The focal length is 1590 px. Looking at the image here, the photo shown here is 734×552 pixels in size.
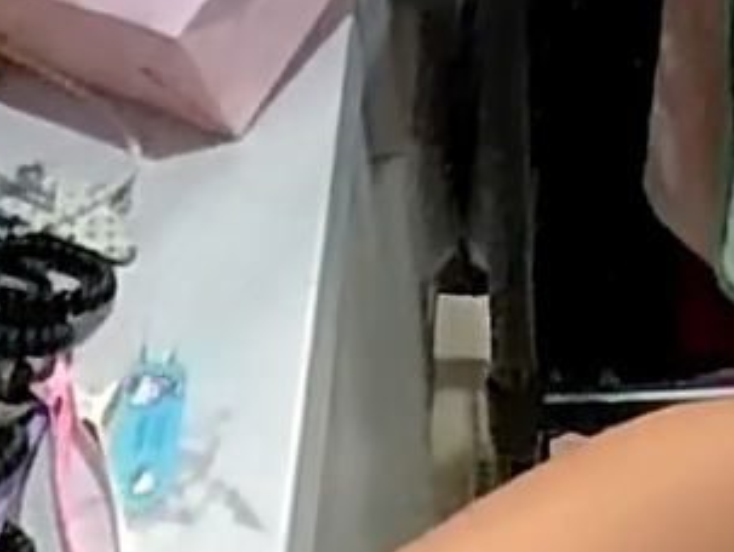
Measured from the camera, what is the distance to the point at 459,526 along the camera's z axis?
1.302 feet

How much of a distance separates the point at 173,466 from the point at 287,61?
0.168m

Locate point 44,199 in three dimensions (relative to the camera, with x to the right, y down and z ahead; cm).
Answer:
(-10.6, -2.5, 52.2)

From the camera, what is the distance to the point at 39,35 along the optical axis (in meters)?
0.566

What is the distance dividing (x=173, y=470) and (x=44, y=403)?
0.044 m

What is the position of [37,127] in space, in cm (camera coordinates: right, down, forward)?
(-11.9, -5.4, 56.9)

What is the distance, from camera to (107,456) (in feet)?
1.472

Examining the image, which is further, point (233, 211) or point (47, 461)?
point (233, 211)

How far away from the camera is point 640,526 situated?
377 millimetres

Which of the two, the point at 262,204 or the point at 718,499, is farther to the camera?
the point at 262,204

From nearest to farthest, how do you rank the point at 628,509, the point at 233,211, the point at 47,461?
1. the point at 628,509
2. the point at 47,461
3. the point at 233,211

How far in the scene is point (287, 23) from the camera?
562 mm

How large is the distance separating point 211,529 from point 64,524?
4.0 cm

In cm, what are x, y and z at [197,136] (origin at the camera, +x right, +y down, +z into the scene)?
(-5.9, -4.9, 55.1)

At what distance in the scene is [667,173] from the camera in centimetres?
106.8

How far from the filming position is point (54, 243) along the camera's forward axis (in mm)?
513

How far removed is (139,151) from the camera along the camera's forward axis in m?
0.554

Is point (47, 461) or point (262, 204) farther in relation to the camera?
point (262, 204)

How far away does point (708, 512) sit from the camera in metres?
0.387

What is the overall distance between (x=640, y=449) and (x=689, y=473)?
16 millimetres

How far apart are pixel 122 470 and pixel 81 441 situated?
0.016 m

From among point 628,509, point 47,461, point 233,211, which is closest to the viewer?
point 628,509
